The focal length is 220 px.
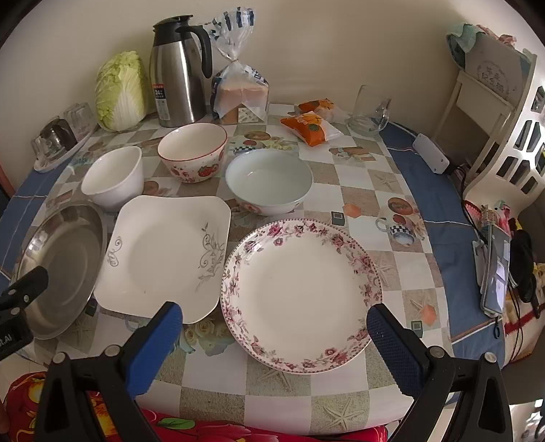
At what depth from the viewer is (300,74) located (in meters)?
0.499

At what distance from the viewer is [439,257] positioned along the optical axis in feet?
0.955

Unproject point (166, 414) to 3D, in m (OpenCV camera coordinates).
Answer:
(-0.113, 0.199, 0.145)

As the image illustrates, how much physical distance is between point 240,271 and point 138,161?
23.1 cm

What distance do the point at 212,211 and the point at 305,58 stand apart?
479mm

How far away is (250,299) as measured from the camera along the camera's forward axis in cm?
23.5

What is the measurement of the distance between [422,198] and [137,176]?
0.513 meters

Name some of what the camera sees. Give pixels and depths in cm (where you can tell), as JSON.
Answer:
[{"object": "white shelf", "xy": [500, 129]}, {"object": "pale round bowl", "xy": [268, 181], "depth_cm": 32.3}, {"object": "white square bowl", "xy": [113, 180], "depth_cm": 33.7}, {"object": "strawberry bowl", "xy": [192, 152], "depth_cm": 38.0}, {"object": "white square plate", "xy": [164, 254], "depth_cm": 26.1}, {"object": "floral round plate", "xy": [301, 293], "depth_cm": 24.4}]

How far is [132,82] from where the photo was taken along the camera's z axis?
368 millimetres

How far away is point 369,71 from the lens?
1.521 ft

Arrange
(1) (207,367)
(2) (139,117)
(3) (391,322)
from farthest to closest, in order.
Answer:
1. (2) (139,117)
2. (1) (207,367)
3. (3) (391,322)

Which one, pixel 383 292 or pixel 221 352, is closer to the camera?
pixel 221 352

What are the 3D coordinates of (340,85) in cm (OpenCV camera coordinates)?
(18.6, -37.9, 51.3)

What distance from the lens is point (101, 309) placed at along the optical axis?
0.208 metres

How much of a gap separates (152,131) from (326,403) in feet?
2.006

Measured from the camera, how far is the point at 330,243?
27.8cm

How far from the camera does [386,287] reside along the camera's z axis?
0.257m

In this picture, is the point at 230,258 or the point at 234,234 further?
the point at 234,234
